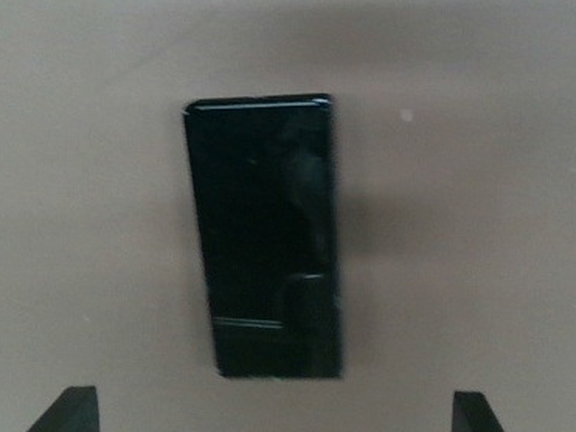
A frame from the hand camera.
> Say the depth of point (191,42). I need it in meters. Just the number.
0.279
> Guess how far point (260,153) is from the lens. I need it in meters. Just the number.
0.286
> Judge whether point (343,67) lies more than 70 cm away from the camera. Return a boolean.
false
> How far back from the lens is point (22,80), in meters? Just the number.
0.294
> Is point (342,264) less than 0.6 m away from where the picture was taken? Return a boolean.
true
